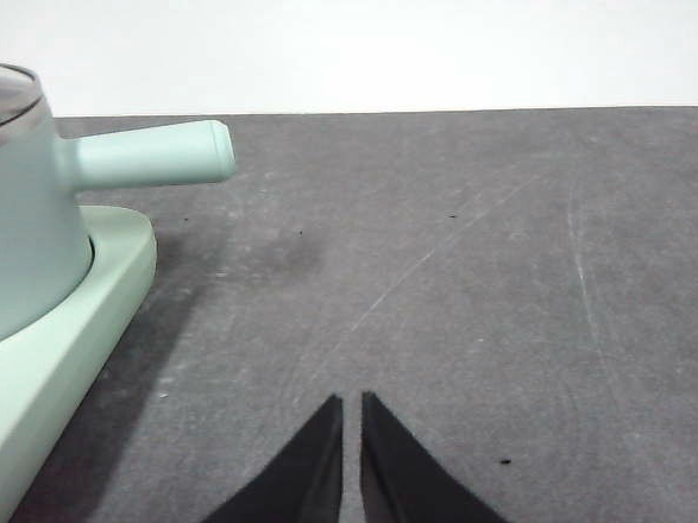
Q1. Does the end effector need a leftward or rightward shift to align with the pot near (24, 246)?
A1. Going by the photo, left.

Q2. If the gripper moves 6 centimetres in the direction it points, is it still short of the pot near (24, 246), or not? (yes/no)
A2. yes

